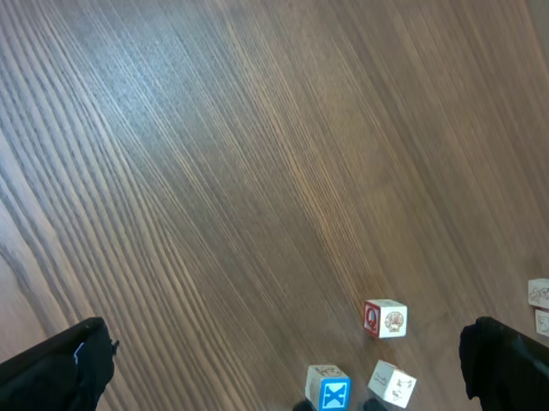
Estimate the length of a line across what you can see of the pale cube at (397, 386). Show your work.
Real size ~ 4.1 cm
Edge pixels: (372, 375), (412, 393)
Size in the image = sqrt((412 - 372)**2 + (393 - 375)**2) = 44 px
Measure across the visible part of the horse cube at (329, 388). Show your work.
Real size ~ 4.1 cm
Edge pixels: (305, 388), (350, 388)
Size in the image = 350 - 305 = 45 px
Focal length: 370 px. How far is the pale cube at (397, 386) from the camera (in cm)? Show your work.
Depth = focal length * real size / size in the image = 370 * 4.1 / 44 = 34.5 cm
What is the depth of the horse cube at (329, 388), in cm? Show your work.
Depth = focal length * real size / size in the image = 370 * 4.1 / 45 = 33.7 cm
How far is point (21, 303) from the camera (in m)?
0.276
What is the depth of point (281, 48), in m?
0.349
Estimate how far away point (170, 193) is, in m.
0.313
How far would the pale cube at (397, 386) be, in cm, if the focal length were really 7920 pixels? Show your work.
Depth = focal length * real size / size in the image = 7920 * 4.1 / 44 = 738.0 cm
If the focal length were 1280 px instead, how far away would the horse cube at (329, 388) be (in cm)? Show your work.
Depth = focal length * real size / size in the image = 1280 * 4.1 / 45 = 116.6 cm
